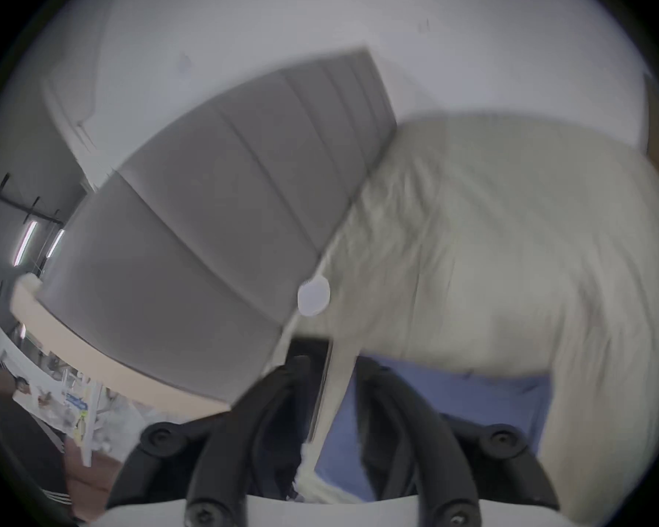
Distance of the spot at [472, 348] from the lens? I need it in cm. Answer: 21cm
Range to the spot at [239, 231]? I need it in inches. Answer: 11in
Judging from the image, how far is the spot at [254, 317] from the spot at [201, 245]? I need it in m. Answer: 0.14m
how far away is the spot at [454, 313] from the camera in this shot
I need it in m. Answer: 0.25m
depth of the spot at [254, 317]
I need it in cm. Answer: 31cm
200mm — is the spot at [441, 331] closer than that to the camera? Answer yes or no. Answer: No
